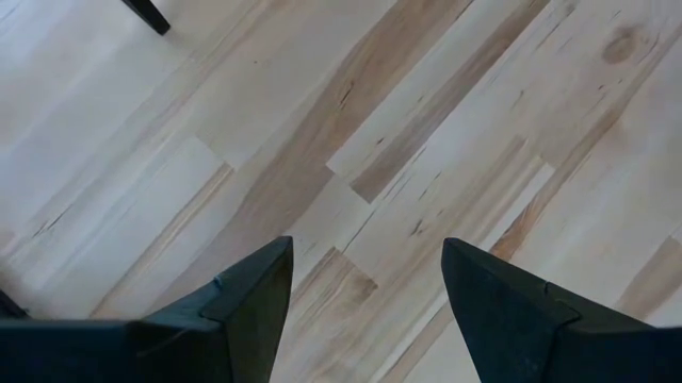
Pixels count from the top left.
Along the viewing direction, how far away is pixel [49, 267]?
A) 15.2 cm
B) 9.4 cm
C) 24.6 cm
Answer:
C
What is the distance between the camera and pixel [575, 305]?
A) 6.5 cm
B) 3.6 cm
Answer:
A
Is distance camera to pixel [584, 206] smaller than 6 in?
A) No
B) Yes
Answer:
A
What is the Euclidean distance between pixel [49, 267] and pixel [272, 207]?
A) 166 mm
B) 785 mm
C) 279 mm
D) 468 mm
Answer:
A
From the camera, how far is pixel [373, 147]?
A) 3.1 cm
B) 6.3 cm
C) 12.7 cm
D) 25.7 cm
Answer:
D
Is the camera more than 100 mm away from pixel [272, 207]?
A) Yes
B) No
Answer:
A
